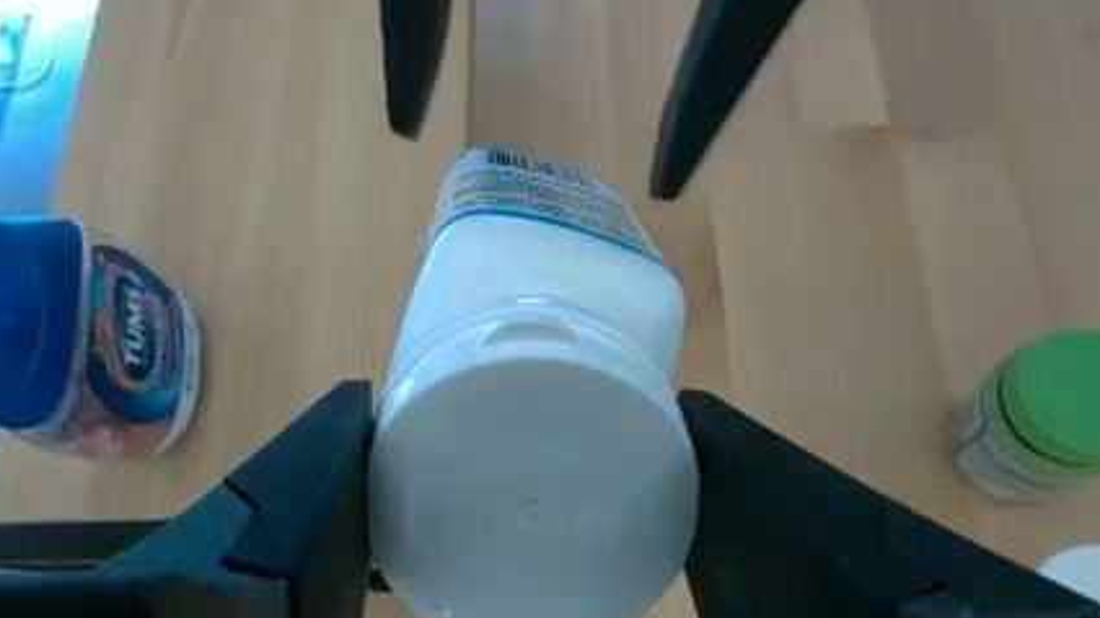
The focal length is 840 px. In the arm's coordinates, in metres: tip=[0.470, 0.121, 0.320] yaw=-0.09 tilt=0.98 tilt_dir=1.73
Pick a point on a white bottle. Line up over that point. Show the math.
White bottle: pixel (534, 461)
Going straight down, the gripper lands at: (540, 429)
Offset right in the picture ≈ 0.004 m
Offset up in the picture ≈ -0.013 m
Picture right, in the arm's axes = (cos(yaw), sin(yaw)) = (cos(-0.09), sin(-0.09)) = (0.996, -0.090)
Picture up, in the arm's axes = (-sin(yaw), cos(yaw)) = (0.090, 0.996)
Move = offset right × picture right + offset up × picture up = 0.004 × (0.996, -0.090) + (-0.013) × (0.090, 0.996) = (0.003, -0.013) m
Target = tip + move = (0.470, 0.121) + (0.003, -0.013) = (0.473, 0.108) m
Distance to move = √(0.003² + (-0.013)²) = 0.013 m
Lined up already (within 0.02 m)? 0.013 < 0.02, so yes
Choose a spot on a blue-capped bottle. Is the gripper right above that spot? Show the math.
Blue-capped bottle: pixel (60, 332)
Going straight down, the gripper lands at: (540, 429)
Offset right in the picture ≈ -0.157 m
Offset up in the picture ≈ 0.077 m
Picture right, in the arm's axes = (cos(yaw), sin(yaw)) = (cos(-0.09), sin(-0.09)) = (0.996, -0.090)
Picture up, in the arm's axes = (-sin(yaw), cos(yaw)) = (0.090, 0.996)
Move = offset right × picture right + offset up × picture up = -0.157 × (0.996, -0.090) + 0.077 × (0.090, 0.996) = (-0.149, 0.091) m
Target = tip + move = (0.470, 0.121) + (-0.149, 0.091) = (0.321, 0.212) m
Distance to move = √((-0.149)² + 0.091²) = 0.175 m
Lined up (within 0.02 m)? 0.175 ≥ 0.02, so no
